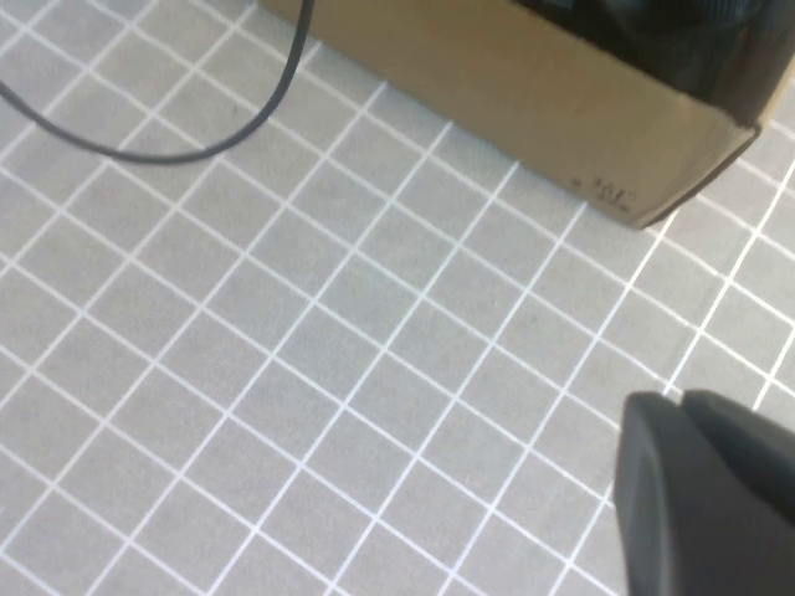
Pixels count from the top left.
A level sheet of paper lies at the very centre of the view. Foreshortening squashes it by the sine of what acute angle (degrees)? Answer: 71
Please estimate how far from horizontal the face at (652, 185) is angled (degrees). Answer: 86
